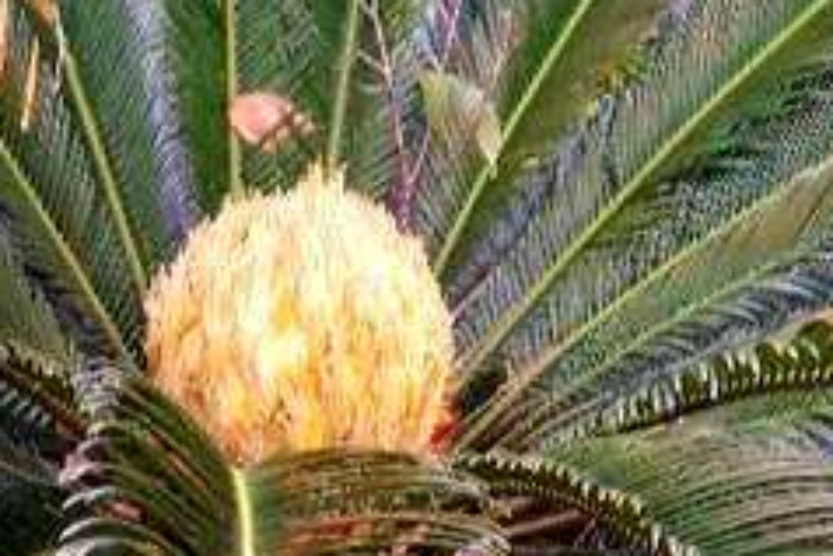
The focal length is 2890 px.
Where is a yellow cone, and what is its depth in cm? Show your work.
Location: (302, 326)
Edge pixels: (152, 288), (449, 365)
Size in the image = √((449 - 152)² + (365 - 288)²) = 307 px
Real size ≈ 25.1 cm
Distance = focal length · real size / size in the image = 2890 · 25.1 / 307 = 236.3 cm
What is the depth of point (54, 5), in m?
2.657
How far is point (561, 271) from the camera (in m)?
2.728
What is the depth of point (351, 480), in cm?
200.6
